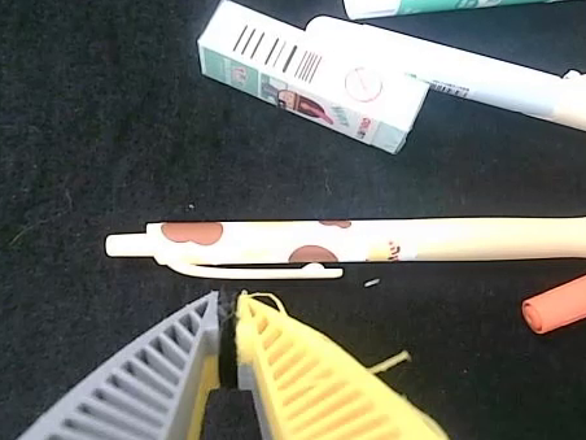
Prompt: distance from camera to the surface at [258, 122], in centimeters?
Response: 17.1 centimeters

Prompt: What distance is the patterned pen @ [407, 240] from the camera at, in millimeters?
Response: 156 millimeters

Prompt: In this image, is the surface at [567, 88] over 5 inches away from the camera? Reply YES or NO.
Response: YES

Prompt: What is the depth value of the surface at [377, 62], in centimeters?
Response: 16.4 centimeters

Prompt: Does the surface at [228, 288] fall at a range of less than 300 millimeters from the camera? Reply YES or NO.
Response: YES

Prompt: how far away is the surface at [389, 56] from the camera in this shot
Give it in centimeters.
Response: 16.6 centimeters

